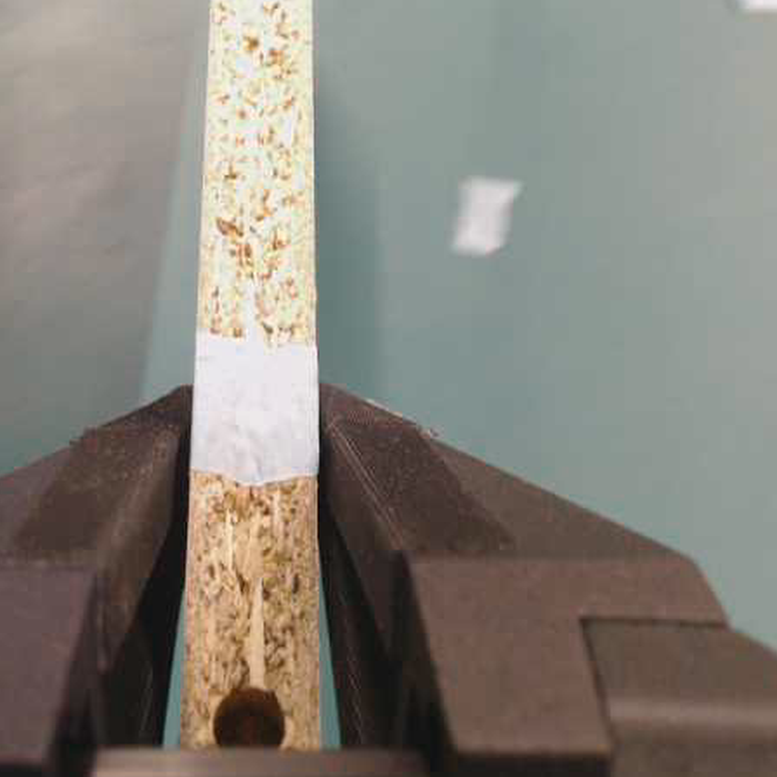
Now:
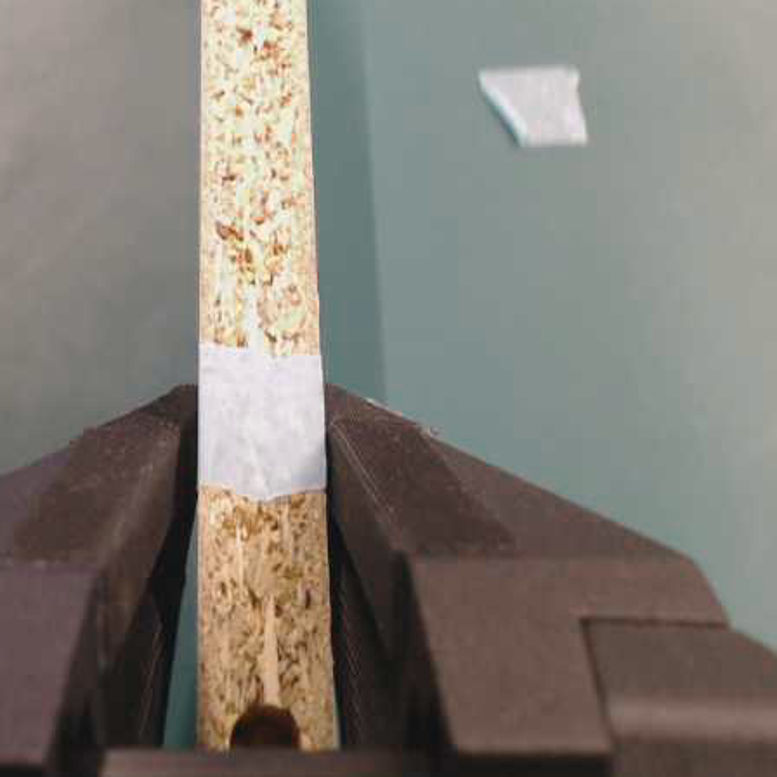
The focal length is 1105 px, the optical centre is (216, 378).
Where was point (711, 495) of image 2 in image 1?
out of view
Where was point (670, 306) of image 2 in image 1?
out of view
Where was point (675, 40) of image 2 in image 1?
out of view
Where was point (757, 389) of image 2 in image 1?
out of view
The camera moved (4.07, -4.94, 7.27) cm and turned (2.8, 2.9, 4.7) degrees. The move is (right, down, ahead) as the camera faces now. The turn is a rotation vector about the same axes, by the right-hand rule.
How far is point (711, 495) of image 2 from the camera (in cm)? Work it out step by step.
Match in image 1: out of view, so can't triangulate
Estimated depth ≈ 20.6 cm
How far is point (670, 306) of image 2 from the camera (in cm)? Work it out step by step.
Match in image 1: out of view, so can't triangulate
Estimated depth ≈ 22.1 cm
